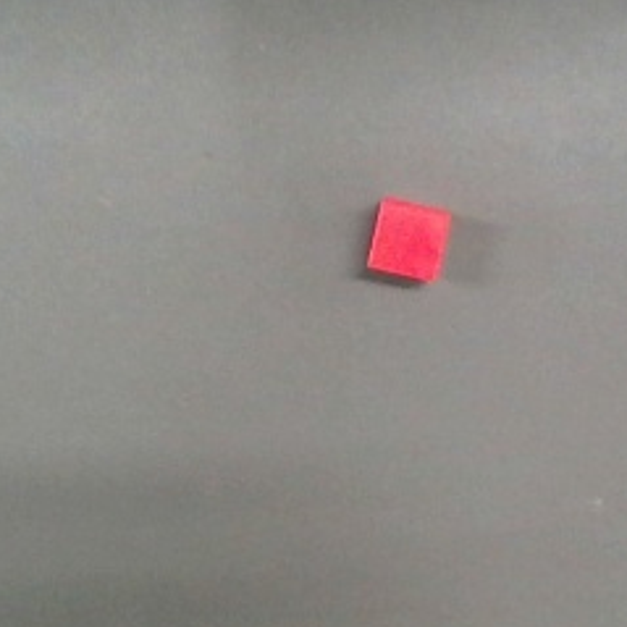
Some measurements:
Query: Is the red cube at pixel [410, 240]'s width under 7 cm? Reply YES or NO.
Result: YES
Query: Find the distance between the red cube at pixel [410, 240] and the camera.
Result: 53.3 cm
